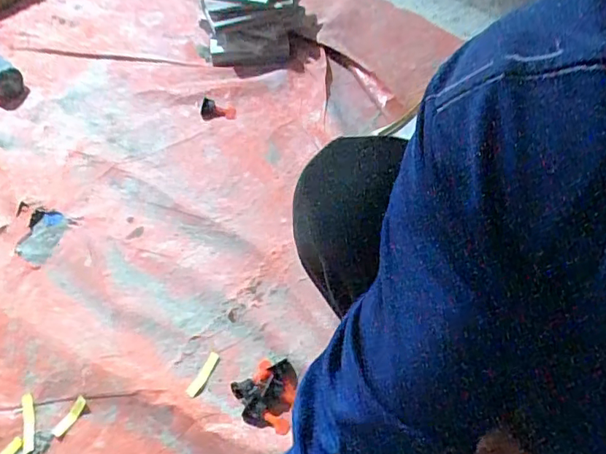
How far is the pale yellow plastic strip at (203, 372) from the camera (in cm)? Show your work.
Edge pixels: (218, 353), (189, 396)
Real size ~ 6.5 cm
Size in pixels = sqrt((218 - 189)**2 + (396 - 353)**2) = 52 px
Focal length ~ 520 px
Distance = focal length * real size / size in pixels = 520 * 6.5 / 52 = 65.0 cm
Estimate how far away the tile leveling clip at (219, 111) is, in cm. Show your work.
Edge pixels: (200, 108), (236, 113)
Real size ~ 6.3 cm
Size in pixels = sqrt((236 - 200)**2 + (113 - 108)**2) = 36 px
Distance = focal length * real size / size in pixels = 520 * 6.3 / 36 = 91.0 cm
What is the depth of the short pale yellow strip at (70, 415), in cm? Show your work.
Edge pixels: (85, 398), (54, 437)
Real size ~ 6.0 cm
Size in pixels = sqrt((85 - 54)**2 + (437 - 398)**2) = 50 px
Distance = focal length * real size / size in pixels = 520 * 6.0 / 50 = 62.4 cm
